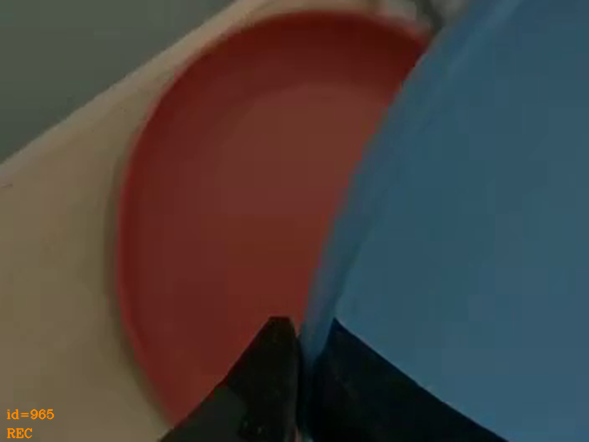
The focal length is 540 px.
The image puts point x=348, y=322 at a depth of 4.3 in.
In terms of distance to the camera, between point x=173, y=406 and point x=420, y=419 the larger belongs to point x=173, y=406.
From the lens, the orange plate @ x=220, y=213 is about 8.9 in away.
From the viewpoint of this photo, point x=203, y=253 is 8.7 in away.
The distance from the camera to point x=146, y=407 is 7.9 in.
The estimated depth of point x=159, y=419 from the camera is 8.0 in.
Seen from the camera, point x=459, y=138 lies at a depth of 4.2 in.
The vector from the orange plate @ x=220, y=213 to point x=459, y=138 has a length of 5.3 in.
